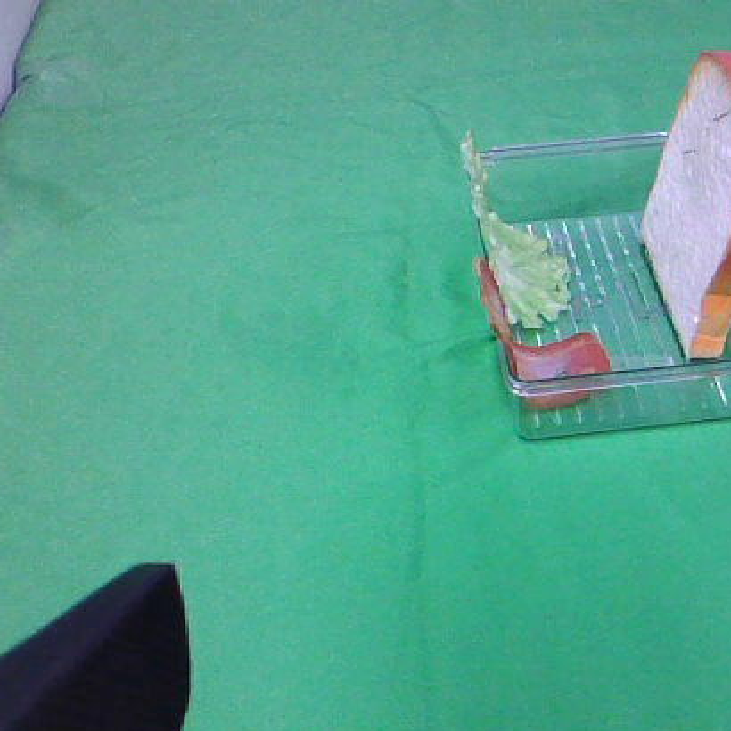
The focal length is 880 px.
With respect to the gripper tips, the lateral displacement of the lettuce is 3.4 centimeters right.
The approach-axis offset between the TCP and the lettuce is 39.7 centimeters.
